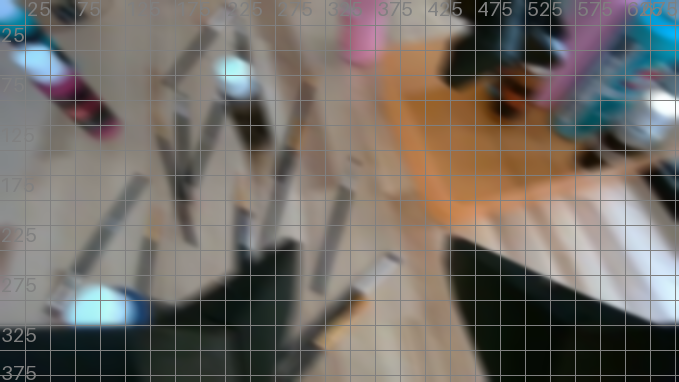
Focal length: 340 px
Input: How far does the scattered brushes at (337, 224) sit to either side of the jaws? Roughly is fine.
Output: 2 cm left
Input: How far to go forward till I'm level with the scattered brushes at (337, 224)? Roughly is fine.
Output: Roughly 20 cm
